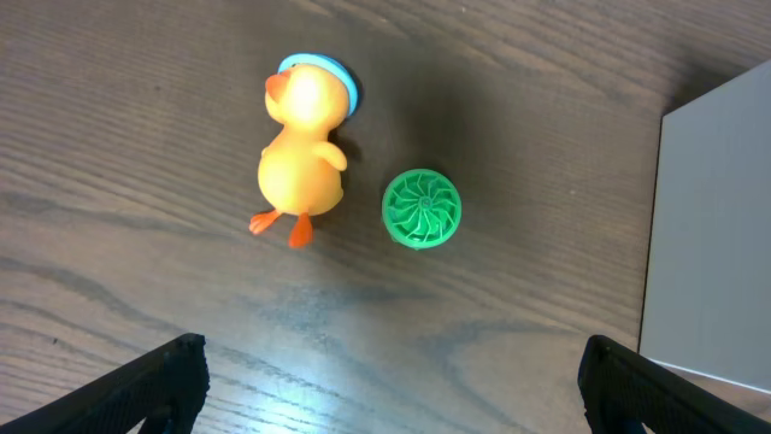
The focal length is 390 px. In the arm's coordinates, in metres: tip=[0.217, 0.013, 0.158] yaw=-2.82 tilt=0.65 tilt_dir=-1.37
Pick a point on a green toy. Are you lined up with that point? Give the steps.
Green toy: pixel (422, 199)
Spot straight below the gripper: (361, 315)
Gap right in the image: about 0.036 m
Gap up in the image: about 0.073 m
Image right, in the arm's axes = (cos(yaw), sin(yaw)) = (cos(-2.82), sin(-2.82)) = (-0.949, -0.316)
Image up, in the arm's axes = (-sin(yaw), cos(yaw)) = (0.316, -0.949)
Move = gap right * image right + gap up * image up = 0.036 * (-0.949, -0.316) + 0.073 * (0.316, -0.949) = (-0.011, -0.081) m
Goal = tip + move = (0.217, 0.013) + (-0.011, -0.081) = (0.206, -0.068) m
Length of the move = sqrt((-0.011)^2 + (-0.081)^2) = 0.082 m
Lined up (within 0.02 m)? 0.082 >= 0.02, so no
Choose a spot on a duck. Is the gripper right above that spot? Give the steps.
Duck: pixel (311, 94)
Spot straight below the gripper: (361, 315)
Gap right in the image: about -0.035 m
Gap up in the image: about 0.132 m
Image right, in the arm's axes = (cos(yaw), sin(yaw)) = (cos(-2.82), sin(-2.82)) = (-0.949, -0.316)
Image up, in the arm's axes = (-sin(yaw), cos(yaw)) = (0.316, -0.949)
Move = gap right * image right + gap up * image up = -0.035 * (-0.949, -0.316) + 0.132 * (0.316, -0.949) = (0.075, -0.114) m
Goal = tip + move = (0.217, 0.013) + (0.075, -0.114) = (0.292, -0.101) m
Length of the move = sqrt(0.075^2 + (-0.114)^2) = 0.136 m
Lined up (within 0.02 m)? 0.136 >= 0.02, so no
